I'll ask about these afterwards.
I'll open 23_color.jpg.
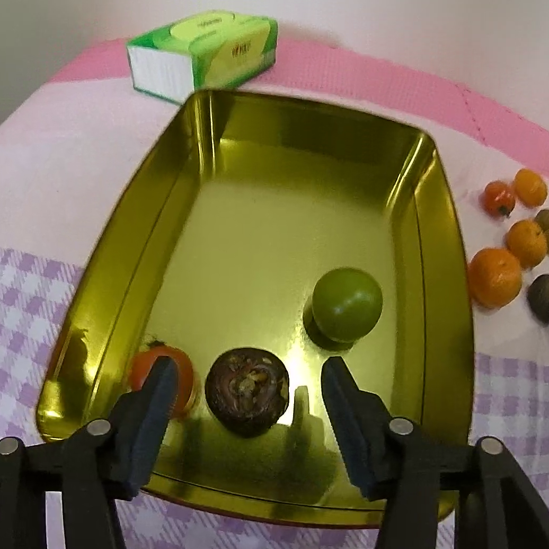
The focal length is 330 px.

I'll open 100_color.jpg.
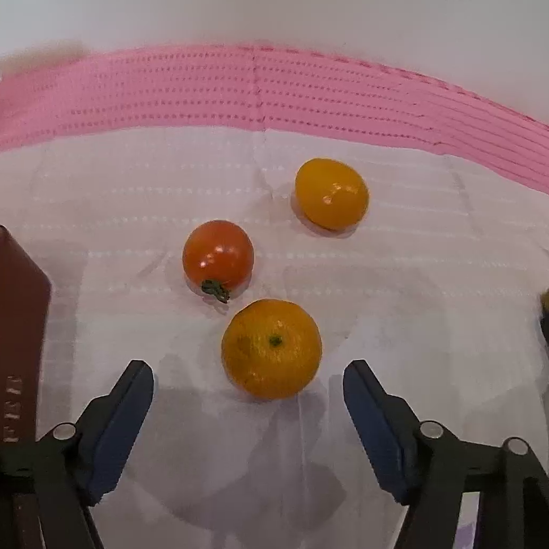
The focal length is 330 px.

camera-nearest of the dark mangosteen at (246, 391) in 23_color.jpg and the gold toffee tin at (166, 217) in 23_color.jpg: dark mangosteen
